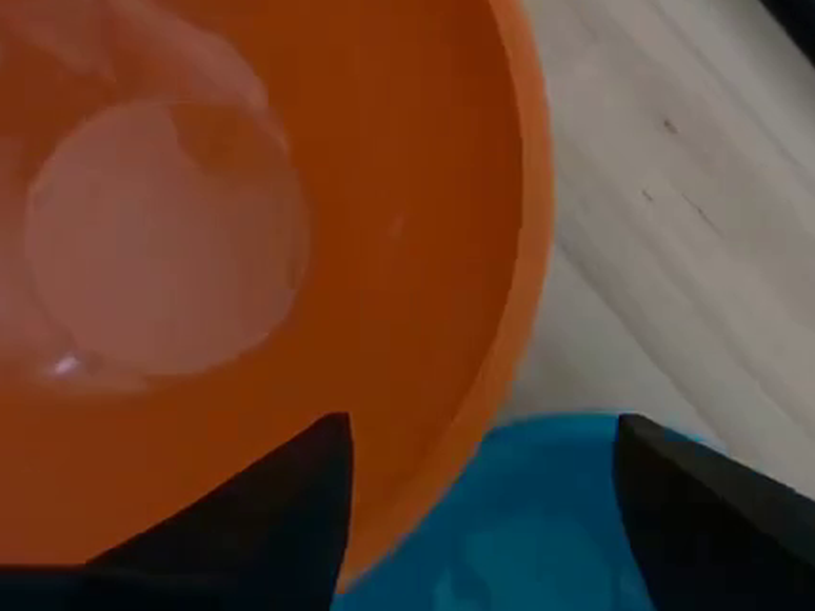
Input: Identify whether the blue bowl at x=536, y=539 is left or right of the gripper in the image.
Output: Looks like right.
Input: From the end effector's own viewpoint, up or down to point at the blue bowl at x=536, y=539?
Output: Down, in the camera frame.
Input: Tell me how far into the scene the blue bowl at x=536, y=539 sits, measured from the camera. No need to be exact.
Output: I'd say 228 millimetres.
